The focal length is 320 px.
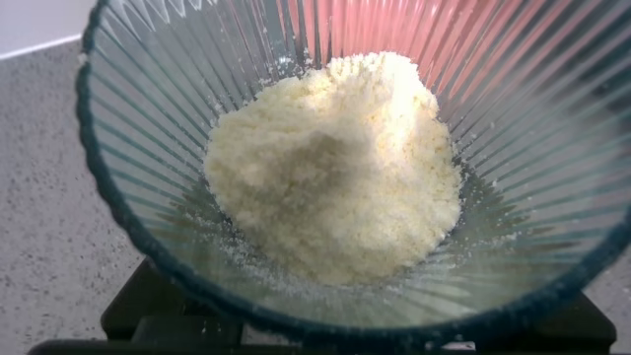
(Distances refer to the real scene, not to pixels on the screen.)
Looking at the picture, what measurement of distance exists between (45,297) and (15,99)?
0.185 metres

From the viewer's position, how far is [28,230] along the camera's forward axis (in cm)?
24.1

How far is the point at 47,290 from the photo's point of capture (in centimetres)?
22.4

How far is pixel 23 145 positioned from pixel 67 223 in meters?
0.090

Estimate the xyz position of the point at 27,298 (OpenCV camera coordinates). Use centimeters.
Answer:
(-20.0, 8.7, 22.4)

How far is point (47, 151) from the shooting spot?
263 millimetres

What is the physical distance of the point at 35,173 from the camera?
0.257 m

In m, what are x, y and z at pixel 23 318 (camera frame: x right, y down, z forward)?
(-0.199, 0.099, 0.220)

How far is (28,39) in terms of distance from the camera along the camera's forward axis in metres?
0.294

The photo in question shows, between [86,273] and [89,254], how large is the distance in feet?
0.043

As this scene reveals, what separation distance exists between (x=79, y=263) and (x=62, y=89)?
0.162m

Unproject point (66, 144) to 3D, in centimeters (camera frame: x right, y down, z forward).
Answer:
(-20.3, -2.7, 26.4)

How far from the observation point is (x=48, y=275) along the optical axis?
22.8cm

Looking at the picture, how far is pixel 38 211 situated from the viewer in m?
0.246

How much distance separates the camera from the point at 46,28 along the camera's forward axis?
287 millimetres

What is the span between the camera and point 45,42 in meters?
0.300

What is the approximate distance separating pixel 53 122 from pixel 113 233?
123 millimetres

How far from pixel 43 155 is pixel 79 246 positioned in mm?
91
